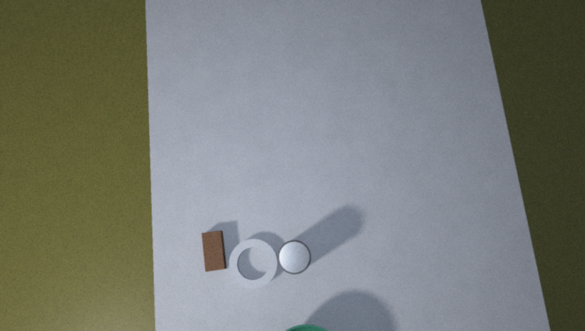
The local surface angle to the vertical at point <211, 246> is 90°.
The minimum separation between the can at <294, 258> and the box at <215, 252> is 5 inches.
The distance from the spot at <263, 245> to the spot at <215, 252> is 4 inches.
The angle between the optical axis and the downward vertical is 12°.
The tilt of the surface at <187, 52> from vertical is 90°.
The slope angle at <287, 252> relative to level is 0°.
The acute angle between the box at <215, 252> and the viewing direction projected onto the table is 9°.
